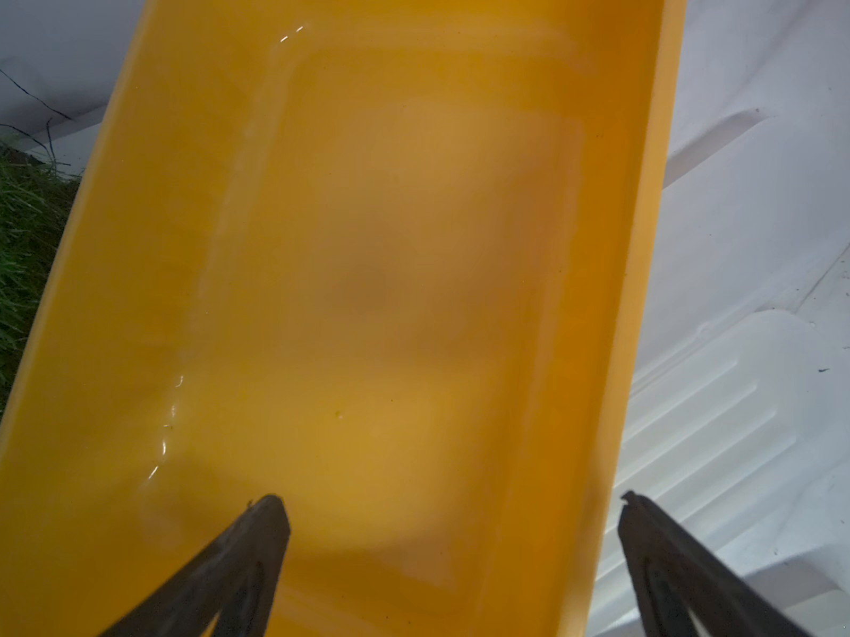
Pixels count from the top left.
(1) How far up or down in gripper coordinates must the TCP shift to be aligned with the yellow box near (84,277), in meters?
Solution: 0.028 up
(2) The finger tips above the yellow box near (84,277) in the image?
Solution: no
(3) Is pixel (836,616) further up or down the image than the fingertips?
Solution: down
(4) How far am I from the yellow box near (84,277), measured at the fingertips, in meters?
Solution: 0.197
